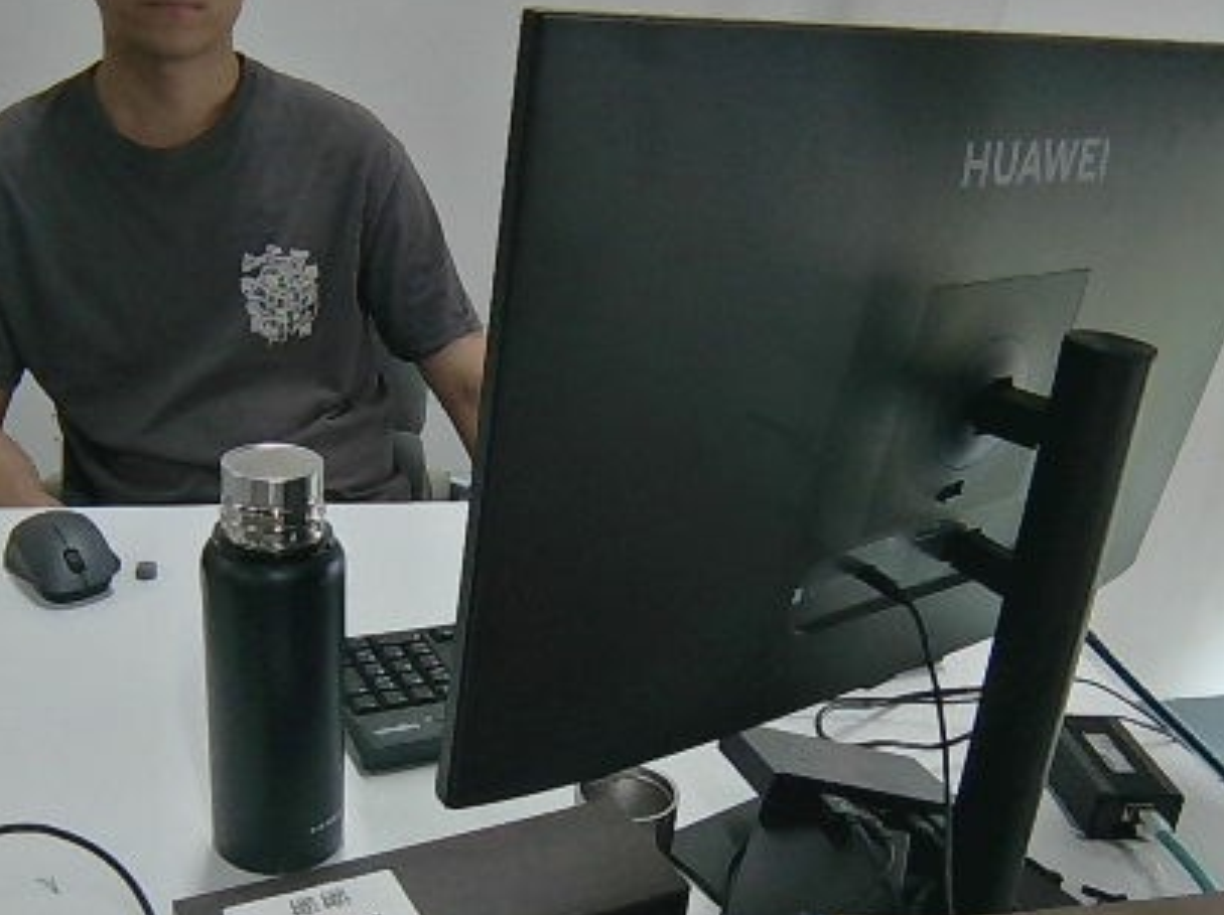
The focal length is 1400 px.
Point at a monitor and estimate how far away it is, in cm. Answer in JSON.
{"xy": [799, 249], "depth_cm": 53.5}
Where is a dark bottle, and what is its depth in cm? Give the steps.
Pixel: (276, 566)
Endpoints: (207, 658), (336, 658)
Size in pixels = 336 - 207 = 129 px
Physical size ~ 6.3 cm
Distance = focal length * physical size / size in pixels = 1400 * 6.3 / 129 = 68.4 cm
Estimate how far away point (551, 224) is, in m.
0.464
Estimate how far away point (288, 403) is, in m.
1.433
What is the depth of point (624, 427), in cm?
52.9
